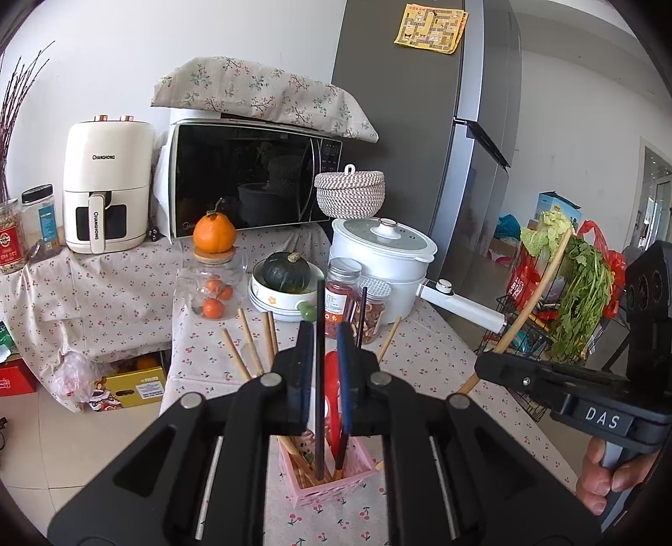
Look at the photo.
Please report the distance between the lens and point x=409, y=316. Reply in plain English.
0.579 m.

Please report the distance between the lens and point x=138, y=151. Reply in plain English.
0.405 m.

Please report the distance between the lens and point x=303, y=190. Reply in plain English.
0.661 m.

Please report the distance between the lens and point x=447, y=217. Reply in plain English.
0.662 m.

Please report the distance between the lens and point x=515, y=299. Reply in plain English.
0.487 m.

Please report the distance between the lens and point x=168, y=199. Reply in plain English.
0.454 m.

